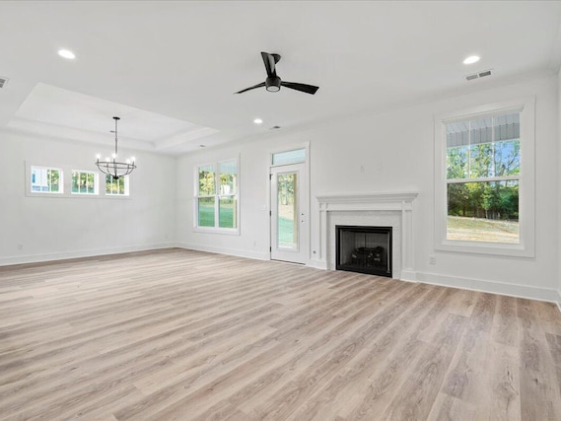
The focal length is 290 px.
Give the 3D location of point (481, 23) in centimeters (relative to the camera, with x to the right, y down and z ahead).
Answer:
(189, -177, 282)

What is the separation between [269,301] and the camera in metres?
3.70

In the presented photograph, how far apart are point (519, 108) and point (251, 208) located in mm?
5171

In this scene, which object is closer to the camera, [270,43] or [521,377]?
[521,377]

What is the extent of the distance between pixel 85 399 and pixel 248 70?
11.7ft

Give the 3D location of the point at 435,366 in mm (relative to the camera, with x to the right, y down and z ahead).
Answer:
(1138, 1149, 2194)

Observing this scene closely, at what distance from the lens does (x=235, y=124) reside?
594cm

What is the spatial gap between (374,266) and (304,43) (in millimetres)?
3810

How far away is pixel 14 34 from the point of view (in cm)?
280

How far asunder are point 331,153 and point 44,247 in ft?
22.6

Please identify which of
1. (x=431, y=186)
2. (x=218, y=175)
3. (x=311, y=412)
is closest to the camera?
(x=311, y=412)

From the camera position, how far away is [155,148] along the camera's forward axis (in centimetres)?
835

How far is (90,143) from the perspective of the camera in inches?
287

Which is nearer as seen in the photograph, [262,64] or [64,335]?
[64,335]

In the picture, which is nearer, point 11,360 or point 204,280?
point 11,360

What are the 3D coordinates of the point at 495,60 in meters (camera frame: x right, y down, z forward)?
(2.53, -1.77, 3.54)

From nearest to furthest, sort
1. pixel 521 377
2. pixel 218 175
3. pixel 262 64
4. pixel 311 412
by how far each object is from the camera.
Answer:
pixel 311 412 → pixel 521 377 → pixel 262 64 → pixel 218 175

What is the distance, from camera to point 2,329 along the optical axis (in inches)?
109

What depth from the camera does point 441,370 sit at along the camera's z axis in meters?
2.14

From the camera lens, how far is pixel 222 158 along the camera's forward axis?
7868 millimetres

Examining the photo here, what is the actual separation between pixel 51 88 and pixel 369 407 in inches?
229

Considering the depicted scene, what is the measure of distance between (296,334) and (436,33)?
10.6 feet

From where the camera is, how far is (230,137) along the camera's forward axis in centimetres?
700
